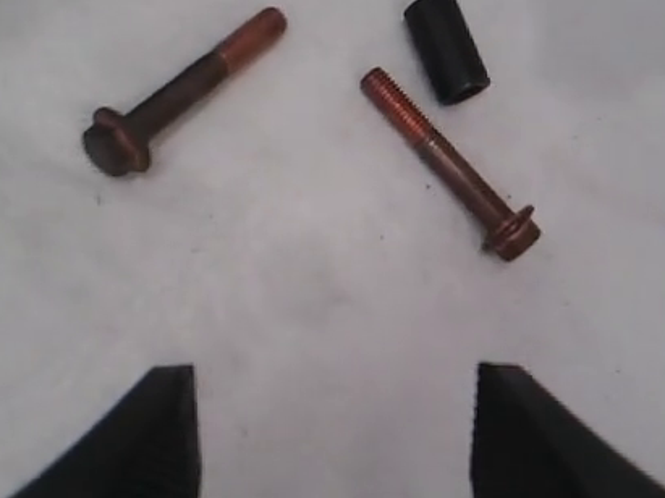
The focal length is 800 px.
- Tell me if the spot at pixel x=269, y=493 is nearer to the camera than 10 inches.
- yes
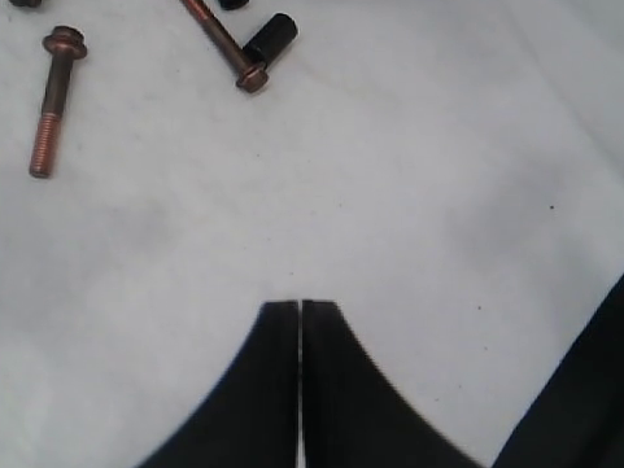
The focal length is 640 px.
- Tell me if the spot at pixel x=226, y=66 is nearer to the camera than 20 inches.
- yes
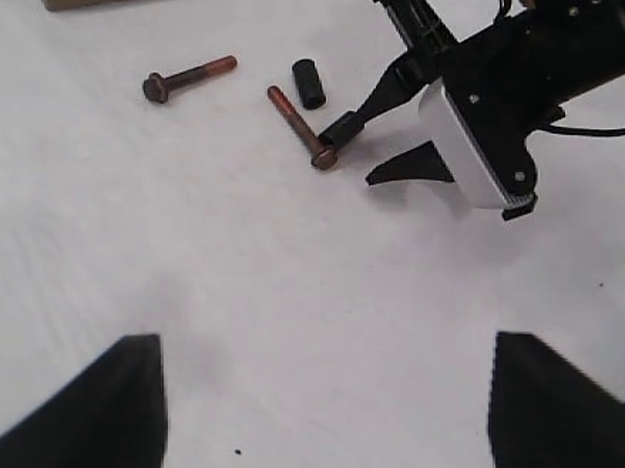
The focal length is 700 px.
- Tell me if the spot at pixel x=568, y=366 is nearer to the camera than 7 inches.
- yes
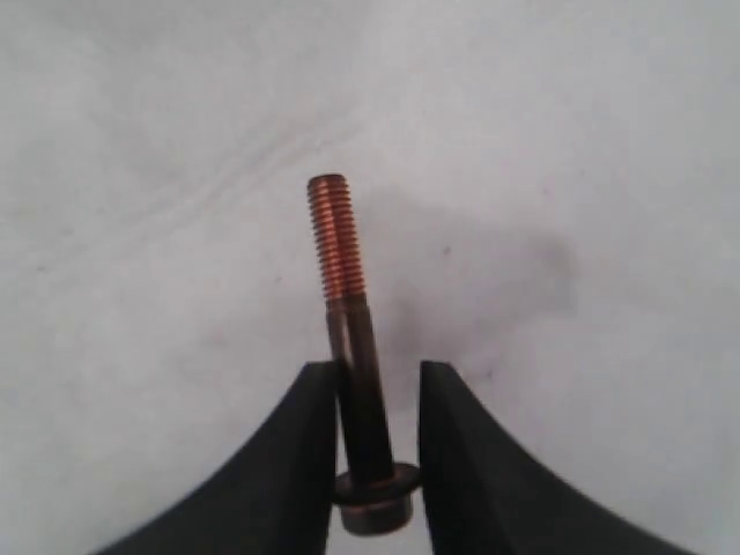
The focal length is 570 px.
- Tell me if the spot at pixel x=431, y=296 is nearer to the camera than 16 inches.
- yes
